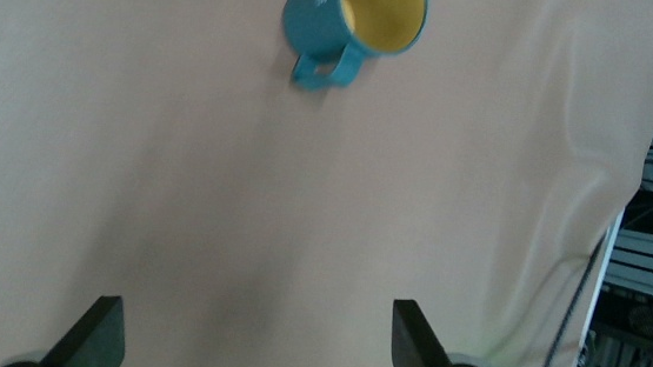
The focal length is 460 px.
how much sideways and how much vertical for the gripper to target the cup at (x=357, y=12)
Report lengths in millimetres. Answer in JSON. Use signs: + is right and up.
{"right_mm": 68, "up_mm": 147}
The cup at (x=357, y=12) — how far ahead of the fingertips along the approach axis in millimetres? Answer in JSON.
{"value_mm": 237}
